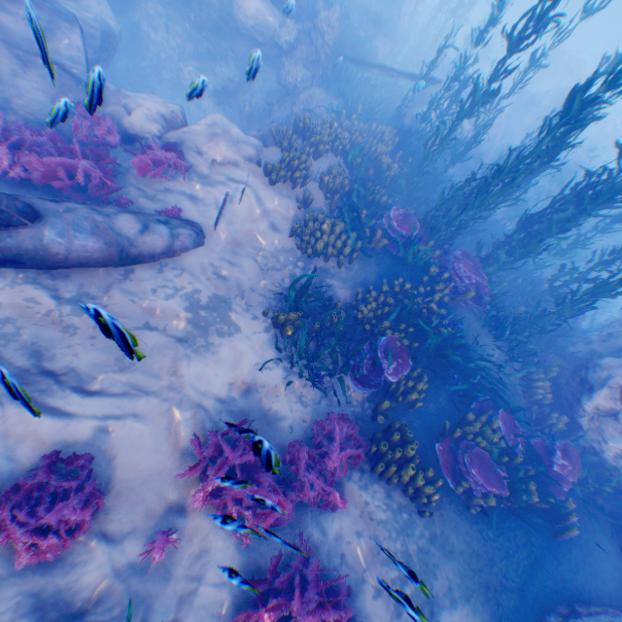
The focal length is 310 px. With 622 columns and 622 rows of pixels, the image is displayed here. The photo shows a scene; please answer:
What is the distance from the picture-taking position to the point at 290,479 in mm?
5633

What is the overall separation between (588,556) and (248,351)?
26.8ft

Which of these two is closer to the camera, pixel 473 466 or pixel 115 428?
pixel 115 428

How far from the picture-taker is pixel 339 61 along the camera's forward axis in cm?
1237

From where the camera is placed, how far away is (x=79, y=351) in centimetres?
527

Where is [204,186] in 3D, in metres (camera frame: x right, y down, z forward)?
(-2.76, -3.24, 8.07)

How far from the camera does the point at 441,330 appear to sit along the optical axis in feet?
25.8

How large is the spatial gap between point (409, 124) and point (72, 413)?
55.5 feet

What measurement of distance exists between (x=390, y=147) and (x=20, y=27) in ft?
34.5

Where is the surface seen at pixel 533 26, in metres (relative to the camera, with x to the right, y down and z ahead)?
(5.42, -6.94, 7.59)

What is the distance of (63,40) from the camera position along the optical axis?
7.55 m

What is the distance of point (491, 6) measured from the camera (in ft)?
31.1

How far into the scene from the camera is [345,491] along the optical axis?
5.85 m

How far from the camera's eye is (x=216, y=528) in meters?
4.84

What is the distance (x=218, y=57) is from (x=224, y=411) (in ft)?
60.4

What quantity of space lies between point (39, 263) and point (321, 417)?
234 inches

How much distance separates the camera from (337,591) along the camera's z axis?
4.77 meters

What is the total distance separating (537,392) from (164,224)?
34.9 ft

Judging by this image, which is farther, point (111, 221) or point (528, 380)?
point (528, 380)

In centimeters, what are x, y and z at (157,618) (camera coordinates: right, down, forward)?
(-205, 412, 416)

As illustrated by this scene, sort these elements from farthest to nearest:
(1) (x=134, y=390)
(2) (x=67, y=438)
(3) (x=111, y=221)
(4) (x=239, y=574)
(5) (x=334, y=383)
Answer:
(5) (x=334, y=383)
(3) (x=111, y=221)
(1) (x=134, y=390)
(2) (x=67, y=438)
(4) (x=239, y=574)

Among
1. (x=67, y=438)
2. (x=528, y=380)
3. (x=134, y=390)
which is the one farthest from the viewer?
(x=528, y=380)

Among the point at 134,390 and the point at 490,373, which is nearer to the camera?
the point at 134,390
